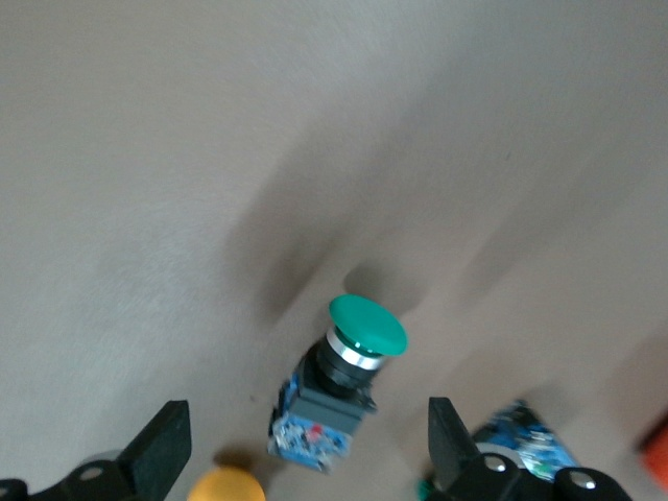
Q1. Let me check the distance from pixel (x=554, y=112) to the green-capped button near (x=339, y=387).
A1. 6.1 inches

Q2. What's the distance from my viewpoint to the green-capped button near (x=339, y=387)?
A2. 7.1 inches

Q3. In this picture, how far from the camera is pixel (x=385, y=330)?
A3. 6.8 inches

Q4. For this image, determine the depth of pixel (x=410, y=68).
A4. 6.7 inches

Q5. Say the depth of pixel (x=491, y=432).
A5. 8.5 inches

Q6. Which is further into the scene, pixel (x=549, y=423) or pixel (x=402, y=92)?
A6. pixel (x=549, y=423)

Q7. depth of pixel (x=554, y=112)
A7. 7.0 inches

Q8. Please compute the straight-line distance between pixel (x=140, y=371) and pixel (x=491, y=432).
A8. 7.3 inches

